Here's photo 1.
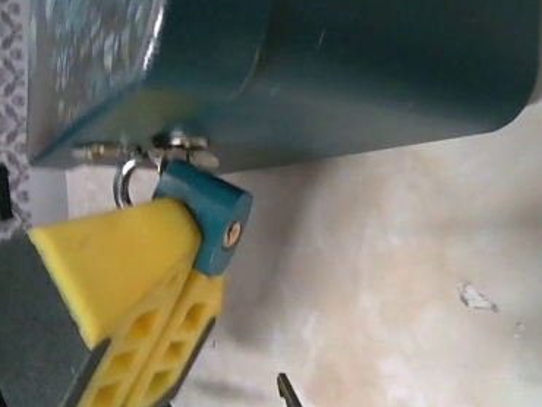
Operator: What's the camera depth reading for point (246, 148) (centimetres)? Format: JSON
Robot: {"value_cm": 16.7}
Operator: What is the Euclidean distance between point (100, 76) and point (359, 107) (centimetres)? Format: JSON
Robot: {"value_cm": 4.7}
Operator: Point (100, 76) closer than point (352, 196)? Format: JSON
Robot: {"value": true}
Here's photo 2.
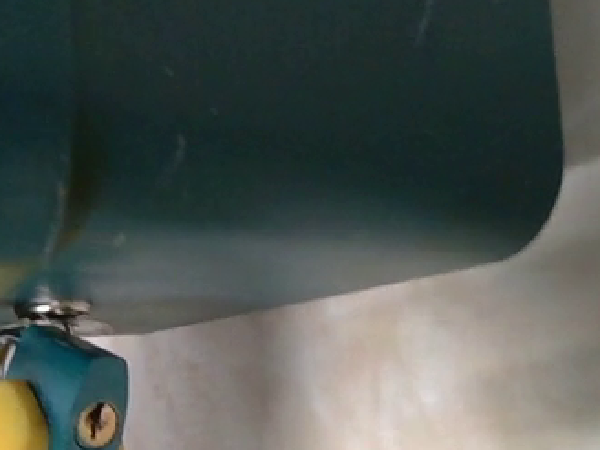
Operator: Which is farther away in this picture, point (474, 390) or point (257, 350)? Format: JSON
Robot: {"value": "point (257, 350)"}
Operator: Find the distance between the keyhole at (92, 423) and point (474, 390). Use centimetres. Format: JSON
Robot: {"value_cm": 6.7}
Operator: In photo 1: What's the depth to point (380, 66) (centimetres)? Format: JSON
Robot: {"value_cm": 9.5}
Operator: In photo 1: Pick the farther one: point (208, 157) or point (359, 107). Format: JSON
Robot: {"value": "point (208, 157)"}
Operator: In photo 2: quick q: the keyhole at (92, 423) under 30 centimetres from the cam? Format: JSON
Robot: {"value": true}
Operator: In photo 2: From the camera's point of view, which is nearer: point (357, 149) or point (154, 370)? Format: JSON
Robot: {"value": "point (357, 149)"}
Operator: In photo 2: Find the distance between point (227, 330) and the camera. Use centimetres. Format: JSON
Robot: {"value_cm": 21.0}
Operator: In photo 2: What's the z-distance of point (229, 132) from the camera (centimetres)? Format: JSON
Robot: {"value_cm": 7.6}
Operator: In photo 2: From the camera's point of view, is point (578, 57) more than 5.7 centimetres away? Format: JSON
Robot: {"value": true}
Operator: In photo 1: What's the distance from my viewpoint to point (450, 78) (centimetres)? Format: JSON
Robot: {"value_cm": 10.3}
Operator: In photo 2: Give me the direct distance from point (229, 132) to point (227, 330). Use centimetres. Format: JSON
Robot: {"value_cm": 14.1}
